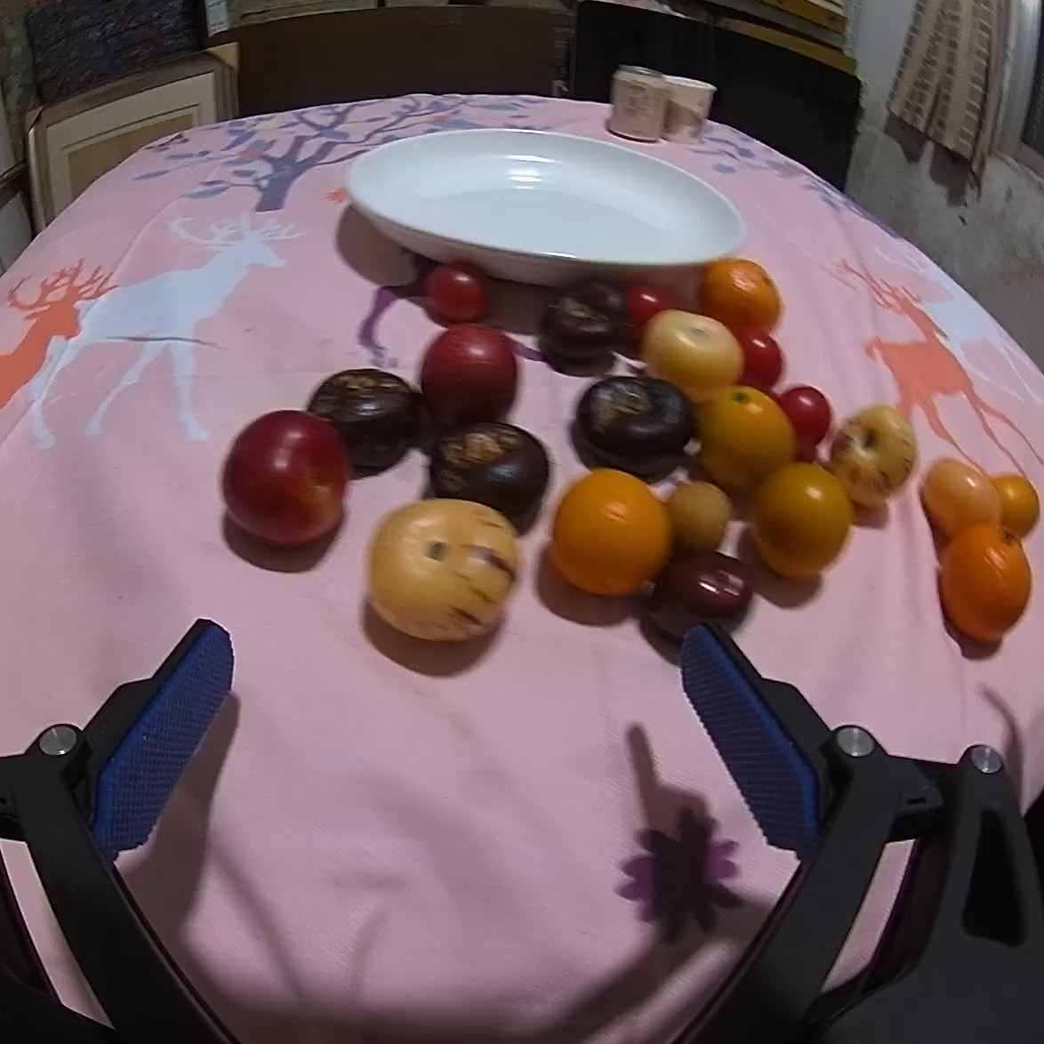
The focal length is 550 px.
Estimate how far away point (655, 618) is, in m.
0.143
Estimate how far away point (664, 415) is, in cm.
18.6
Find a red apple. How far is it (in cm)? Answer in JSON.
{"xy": [285, 477], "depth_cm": 15.0}
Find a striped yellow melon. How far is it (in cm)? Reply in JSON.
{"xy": [443, 569], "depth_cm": 13.1}
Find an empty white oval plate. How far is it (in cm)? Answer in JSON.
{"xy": [543, 204], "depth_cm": 34.4}
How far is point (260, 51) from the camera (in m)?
1.016
